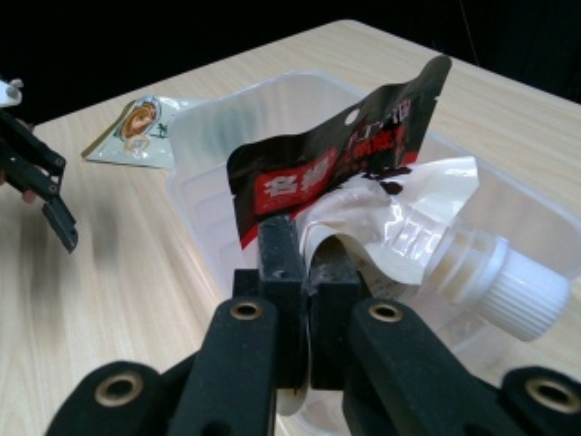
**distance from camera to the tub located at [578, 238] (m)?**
0.176 m

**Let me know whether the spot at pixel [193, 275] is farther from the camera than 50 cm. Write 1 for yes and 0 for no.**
0

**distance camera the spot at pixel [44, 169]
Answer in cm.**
28.5 cm

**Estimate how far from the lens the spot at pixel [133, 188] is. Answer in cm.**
37.5 cm

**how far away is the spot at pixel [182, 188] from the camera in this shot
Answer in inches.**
10.7 in

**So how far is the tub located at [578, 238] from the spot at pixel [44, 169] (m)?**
0.330 m

